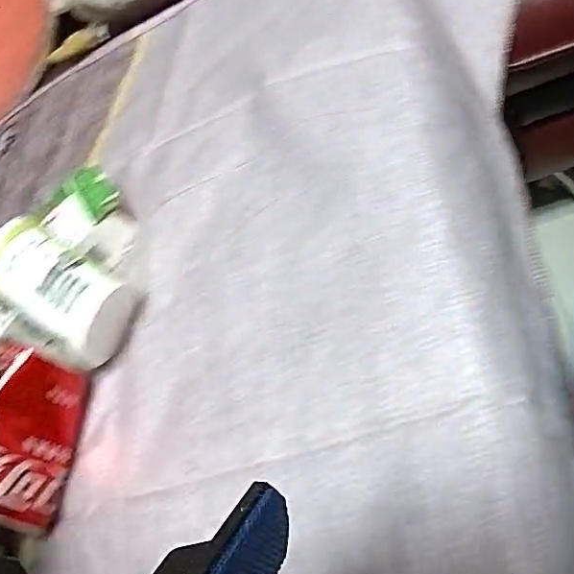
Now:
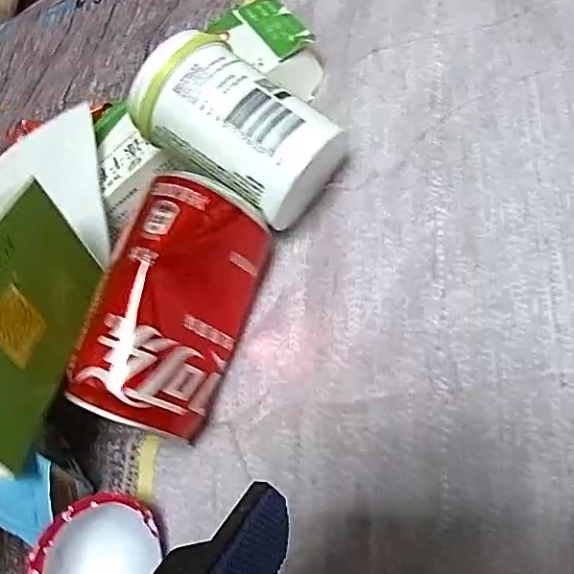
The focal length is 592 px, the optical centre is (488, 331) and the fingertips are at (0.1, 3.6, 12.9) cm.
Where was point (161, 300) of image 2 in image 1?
[5, 430]
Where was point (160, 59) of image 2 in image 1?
out of view
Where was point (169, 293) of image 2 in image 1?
[10, 424]
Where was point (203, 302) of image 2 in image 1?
[37, 429]
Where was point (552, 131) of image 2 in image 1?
[280, 253]
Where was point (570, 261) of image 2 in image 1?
[281, 366]
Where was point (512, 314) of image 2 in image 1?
[237, 416]
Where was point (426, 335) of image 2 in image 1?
[183, 440]
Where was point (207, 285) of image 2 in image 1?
[36, 416]
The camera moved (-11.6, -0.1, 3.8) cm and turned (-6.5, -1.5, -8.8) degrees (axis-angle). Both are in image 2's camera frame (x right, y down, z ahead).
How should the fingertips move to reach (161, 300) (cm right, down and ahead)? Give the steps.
Match in image 1: (5, 430)
Lens distortion: too large to triangulate
Depth by eye ≈ 18.4 cm
Right of the camera ≈ -11.5 cm
Down from the camera ≈ -1.1 cm
From the fingertips = (right, down, depth) - fingertips = (-11.5, -1.1, 18.4) - (0.1, 3.6, 12.9) = (-11.6, -4.7, 5.5) cm
Is that point where the fingertips would close? no
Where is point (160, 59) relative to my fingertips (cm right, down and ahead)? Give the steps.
Match in image 1: out of view, so can't triangulate
Depth by eye ≈ 19.3 cm
Right of the camera ≈ -13.2 cm
Down from the camera ≈ -10.9 cm
From the fingertips = (right, down, depth) - fingertips = (-13.2, -10.9, 19.3) - (0.1, 3.6, 12.9) = (-13.3, -14.5, 6.4) cm
Is that point where the fingertips would close? no
